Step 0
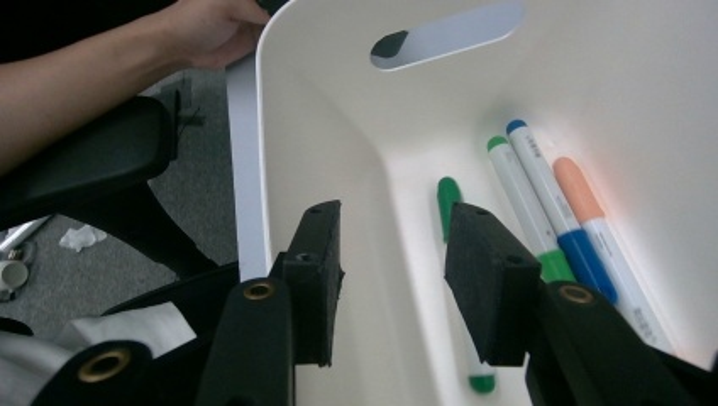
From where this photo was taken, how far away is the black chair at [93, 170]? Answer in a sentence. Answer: The camera is 29.8 cm from the black chair at [93, 170].
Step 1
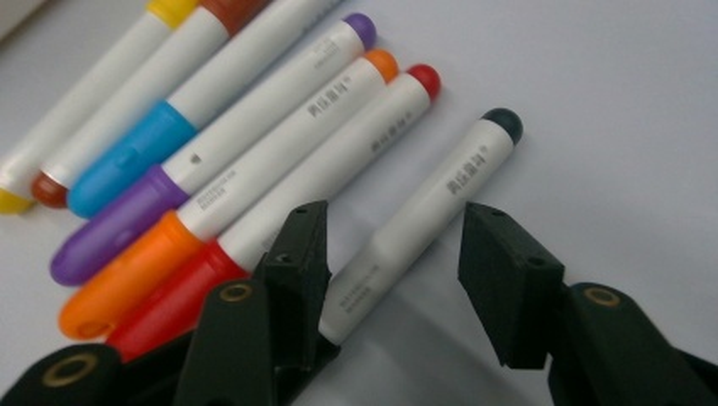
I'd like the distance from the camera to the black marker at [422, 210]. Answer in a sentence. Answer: The depth is 11.8 cm.
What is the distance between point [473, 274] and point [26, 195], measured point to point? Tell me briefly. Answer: Somewhere around 15.1 cm.
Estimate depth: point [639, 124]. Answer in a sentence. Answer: Point [639, 124] sits about 12.6 cm away.
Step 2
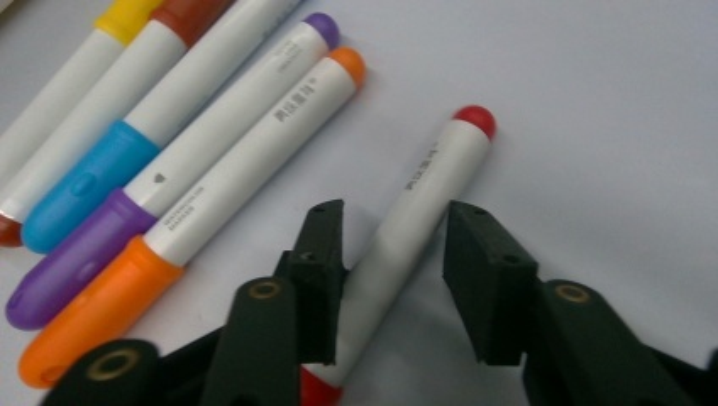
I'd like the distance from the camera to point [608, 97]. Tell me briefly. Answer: 12.5 cm from the camera.
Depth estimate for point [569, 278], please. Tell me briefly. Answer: Roughly 10.8 cm.
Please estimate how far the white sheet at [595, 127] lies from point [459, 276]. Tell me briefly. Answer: Looks like 7.9 cm.
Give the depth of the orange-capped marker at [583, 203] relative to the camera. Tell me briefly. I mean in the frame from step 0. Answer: Estimated at 22.8 cm.
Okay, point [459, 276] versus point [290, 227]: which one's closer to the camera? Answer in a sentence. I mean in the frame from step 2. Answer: It's point [459, 276].
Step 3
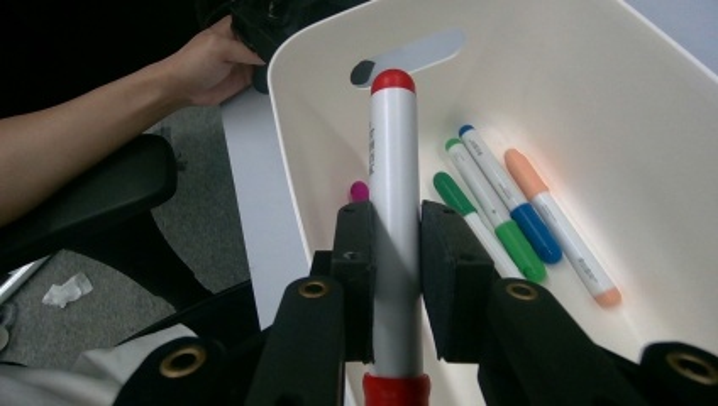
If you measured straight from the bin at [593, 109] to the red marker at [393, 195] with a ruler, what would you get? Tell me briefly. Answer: approx 19.7 cm
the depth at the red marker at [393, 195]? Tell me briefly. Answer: Estimated at 9.6 cm.
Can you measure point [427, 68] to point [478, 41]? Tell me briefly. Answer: Roughly 3.9 cm in a straight line.
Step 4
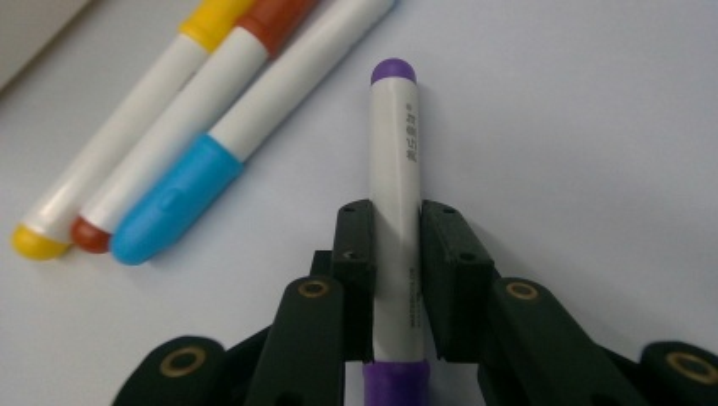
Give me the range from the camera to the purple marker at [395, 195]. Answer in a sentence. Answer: It's roughly 9.3 cm from the lens.
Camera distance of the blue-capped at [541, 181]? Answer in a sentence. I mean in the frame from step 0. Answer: It's about 23.8 cm away.
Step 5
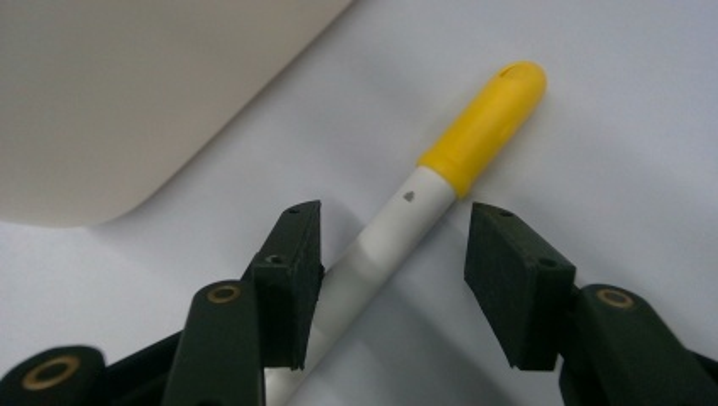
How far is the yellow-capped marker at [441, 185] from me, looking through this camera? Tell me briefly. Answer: Maybe 10.6 cm.
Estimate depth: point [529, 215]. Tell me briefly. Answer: Looks like 11.2 cm.
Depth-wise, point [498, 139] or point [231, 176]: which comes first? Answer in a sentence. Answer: I'd say point [498, 139].
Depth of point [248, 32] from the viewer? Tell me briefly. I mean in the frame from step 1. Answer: About 13.6 cm from the camera.
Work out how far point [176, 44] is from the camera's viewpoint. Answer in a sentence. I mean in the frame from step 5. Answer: That's 9.0 cm.
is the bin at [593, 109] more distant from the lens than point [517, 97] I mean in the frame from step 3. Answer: no
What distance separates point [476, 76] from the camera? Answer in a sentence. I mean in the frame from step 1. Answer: That's 13.7 cm.
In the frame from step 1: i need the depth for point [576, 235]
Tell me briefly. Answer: Roughly 11.7 cm from the viewpoint.
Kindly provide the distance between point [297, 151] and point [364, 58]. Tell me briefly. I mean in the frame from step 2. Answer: Looks like 4.4 cm.
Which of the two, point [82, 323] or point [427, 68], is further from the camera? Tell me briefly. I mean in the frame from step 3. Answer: Probably point [82, 323].
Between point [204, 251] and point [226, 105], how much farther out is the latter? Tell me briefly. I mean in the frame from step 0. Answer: Looks like 21.9 cm.
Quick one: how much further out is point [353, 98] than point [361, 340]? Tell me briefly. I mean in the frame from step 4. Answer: Around 5.6 cm deeper.
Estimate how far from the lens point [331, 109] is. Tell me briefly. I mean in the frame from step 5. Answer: Depth: 13.1 cm.
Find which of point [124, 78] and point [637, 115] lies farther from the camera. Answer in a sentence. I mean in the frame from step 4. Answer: Point [124, 78] is deeper.
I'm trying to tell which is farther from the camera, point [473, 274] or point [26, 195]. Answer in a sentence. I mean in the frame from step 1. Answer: Point [26, 195], it's more distant.
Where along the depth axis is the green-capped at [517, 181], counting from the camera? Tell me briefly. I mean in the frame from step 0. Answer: Looks like 24.0 cm.
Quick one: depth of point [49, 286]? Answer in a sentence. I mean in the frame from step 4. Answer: Point [49, 286] sits about 12.5 cm away.
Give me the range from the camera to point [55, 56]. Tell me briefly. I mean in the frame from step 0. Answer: Roughly 29.1 cm.
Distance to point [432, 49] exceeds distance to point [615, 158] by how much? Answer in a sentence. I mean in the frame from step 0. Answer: Point [432, 49] is 13.0 cm farther back.
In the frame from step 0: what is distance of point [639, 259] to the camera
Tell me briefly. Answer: Somewhere near 21.7 cm.
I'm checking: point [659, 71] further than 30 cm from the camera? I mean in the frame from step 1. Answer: no
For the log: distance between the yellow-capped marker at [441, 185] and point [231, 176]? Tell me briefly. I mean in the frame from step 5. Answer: approx 7.3 cm
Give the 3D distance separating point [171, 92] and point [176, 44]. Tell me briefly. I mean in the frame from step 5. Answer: Just about 1.4 cm.
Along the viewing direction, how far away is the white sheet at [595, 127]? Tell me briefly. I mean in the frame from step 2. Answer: Estimated at 12.2 cm.
